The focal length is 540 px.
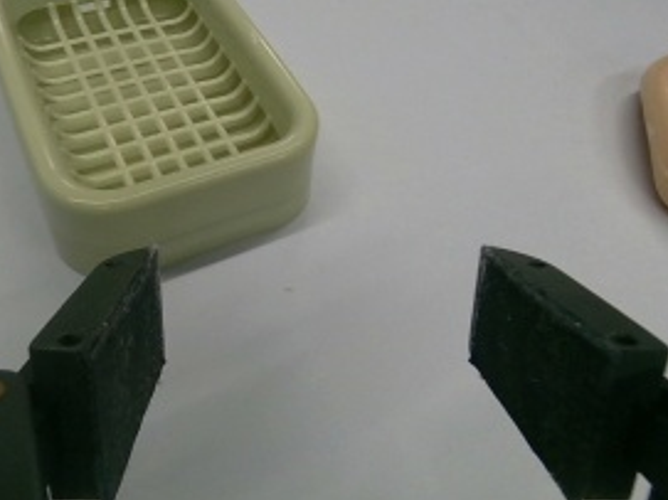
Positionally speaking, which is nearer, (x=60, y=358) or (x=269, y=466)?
(x=60, y=358)

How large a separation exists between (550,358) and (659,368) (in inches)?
0.54

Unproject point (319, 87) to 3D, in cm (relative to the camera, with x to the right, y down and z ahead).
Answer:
(-0.7, -6.7, 22.1)

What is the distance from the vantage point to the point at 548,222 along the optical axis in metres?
0.201

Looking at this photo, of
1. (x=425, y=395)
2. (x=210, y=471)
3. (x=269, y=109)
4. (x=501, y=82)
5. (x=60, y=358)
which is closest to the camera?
(x=60, y=358)

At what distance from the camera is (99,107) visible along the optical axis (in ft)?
0.557

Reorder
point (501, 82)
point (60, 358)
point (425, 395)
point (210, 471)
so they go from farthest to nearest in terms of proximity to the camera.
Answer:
point (501, 82) > point (425, 395) > point (210, 471) > point (60, 358)

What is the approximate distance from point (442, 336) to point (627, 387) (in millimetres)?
94

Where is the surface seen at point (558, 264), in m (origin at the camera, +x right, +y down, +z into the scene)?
(0.074, 0.005, 0.190)

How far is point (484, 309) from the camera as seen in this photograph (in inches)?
3.95

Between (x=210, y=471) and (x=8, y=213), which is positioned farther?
(x=8, y=213)

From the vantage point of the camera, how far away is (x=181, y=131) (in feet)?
0.559

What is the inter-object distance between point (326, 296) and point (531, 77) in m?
0.152

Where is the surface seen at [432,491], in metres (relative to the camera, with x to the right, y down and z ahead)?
(0.024, 0.061, 0.139)

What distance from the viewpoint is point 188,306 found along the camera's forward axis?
0.154 m

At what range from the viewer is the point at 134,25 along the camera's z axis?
0.197 meters

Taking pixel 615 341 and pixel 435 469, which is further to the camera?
pixel 435 469

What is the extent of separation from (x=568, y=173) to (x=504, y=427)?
4.32 inches

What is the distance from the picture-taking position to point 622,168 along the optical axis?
225mm

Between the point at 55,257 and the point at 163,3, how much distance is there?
0.383 feet

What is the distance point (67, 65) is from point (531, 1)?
23.1cm

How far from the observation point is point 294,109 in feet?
0.541

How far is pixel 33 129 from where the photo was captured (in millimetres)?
141
